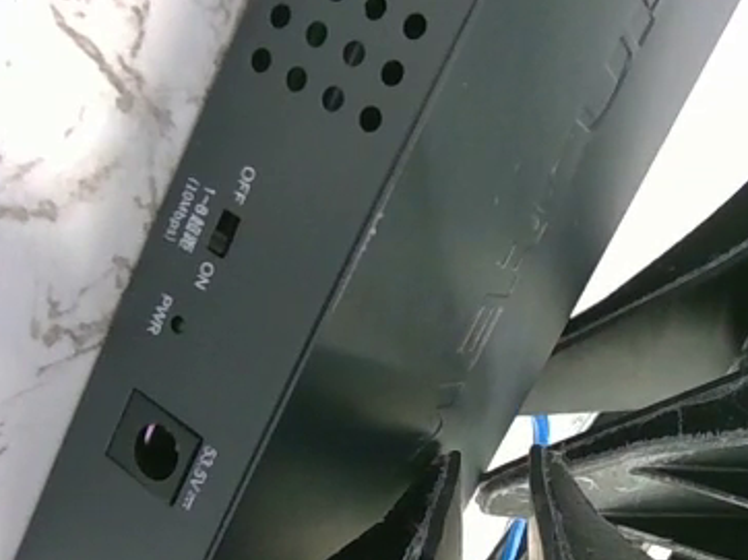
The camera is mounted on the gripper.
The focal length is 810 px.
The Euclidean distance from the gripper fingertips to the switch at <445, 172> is 7 centimetres.
